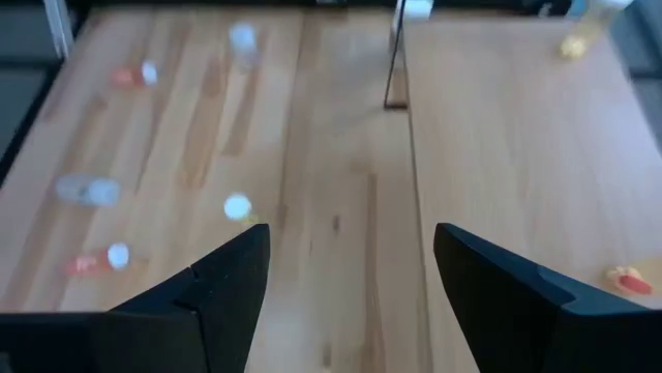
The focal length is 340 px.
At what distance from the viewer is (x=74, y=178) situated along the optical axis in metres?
0.44

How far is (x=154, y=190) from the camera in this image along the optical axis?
1.408 ft

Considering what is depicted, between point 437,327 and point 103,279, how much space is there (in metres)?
0.37

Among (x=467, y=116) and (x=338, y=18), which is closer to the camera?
(x=467, y=116)

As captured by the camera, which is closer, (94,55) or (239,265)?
(239,265)

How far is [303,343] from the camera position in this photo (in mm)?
350

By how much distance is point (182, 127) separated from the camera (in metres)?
0.47

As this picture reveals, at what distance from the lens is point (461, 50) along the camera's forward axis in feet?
1.04

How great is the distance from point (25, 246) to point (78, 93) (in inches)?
9.09

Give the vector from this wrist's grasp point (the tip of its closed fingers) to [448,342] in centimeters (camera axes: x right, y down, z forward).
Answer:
(6.7, 8.4, 10.7)

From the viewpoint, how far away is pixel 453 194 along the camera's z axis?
258mm

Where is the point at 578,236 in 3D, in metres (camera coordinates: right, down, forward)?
(0.180, 0.039, 0.240)

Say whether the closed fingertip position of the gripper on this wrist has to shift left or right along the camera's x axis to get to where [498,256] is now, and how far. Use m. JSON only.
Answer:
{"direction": "right", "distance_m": 0.031}

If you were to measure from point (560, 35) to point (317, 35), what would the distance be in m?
0.33

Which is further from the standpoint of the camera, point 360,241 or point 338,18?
point 338,18

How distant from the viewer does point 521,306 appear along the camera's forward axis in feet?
0.23

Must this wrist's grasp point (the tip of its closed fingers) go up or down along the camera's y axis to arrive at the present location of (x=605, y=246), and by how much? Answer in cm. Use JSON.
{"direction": "down", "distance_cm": 2.6}

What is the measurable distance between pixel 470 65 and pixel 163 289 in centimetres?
32.0

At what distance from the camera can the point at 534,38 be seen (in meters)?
0.32

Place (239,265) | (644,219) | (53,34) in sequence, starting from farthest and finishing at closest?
(53,34) → (644,219) → (239,265)

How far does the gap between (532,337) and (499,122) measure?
0.25 metres

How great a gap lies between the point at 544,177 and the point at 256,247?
0.26 m

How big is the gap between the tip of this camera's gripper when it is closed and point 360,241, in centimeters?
28.8

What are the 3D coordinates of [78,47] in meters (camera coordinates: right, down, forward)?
(-0.407, -0.220, 0.538)

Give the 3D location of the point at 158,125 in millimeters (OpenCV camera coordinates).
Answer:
(-240, -80, 470)

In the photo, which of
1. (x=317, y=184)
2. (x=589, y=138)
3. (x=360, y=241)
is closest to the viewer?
(x=589, y=138)

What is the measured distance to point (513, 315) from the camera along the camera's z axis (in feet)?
0.24
